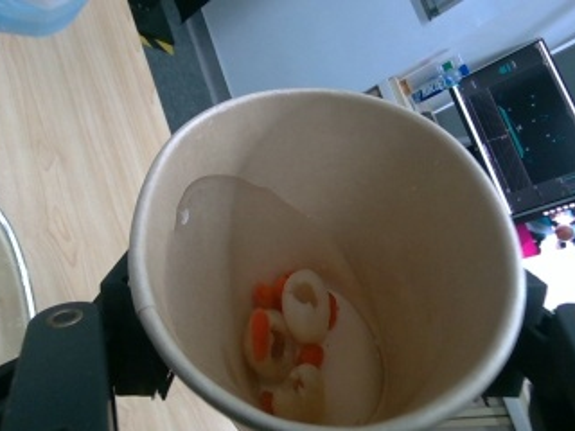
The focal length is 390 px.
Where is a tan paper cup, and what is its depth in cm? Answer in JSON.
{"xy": [309, 178], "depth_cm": 12.1}
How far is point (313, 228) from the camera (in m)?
0.135
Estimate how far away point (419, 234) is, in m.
0.101
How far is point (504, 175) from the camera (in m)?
1.568
